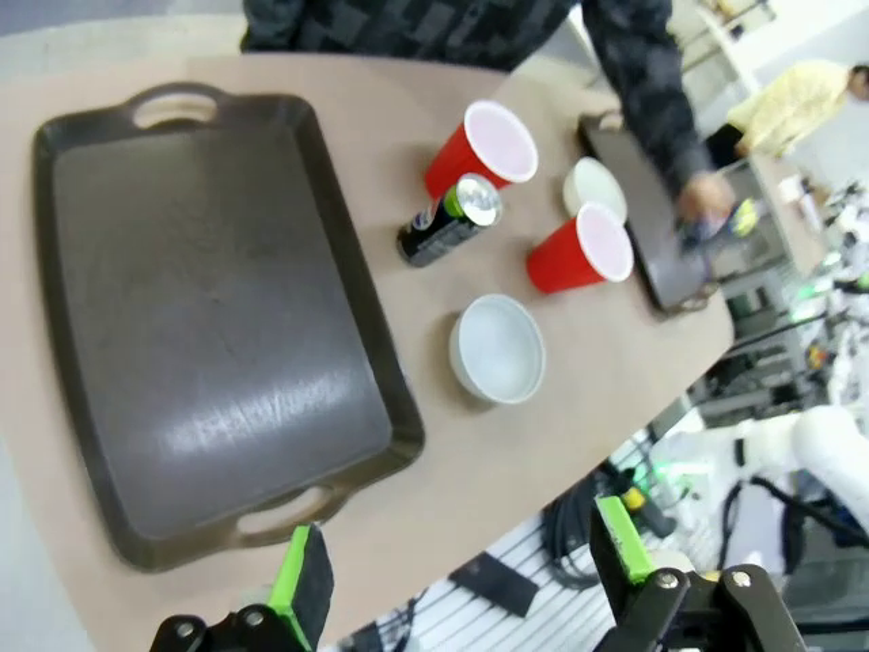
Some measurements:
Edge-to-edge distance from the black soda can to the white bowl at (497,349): 0.057 m
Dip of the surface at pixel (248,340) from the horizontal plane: 1 deg
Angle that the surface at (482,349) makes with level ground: 9 deg
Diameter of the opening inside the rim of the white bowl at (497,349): 0.102 m
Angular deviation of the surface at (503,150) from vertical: 86 deg
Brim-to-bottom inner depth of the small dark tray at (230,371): 0.023 m
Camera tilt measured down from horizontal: 52 deg
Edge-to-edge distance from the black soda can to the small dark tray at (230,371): 0.054 m
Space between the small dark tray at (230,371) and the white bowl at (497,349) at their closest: 0.052 m
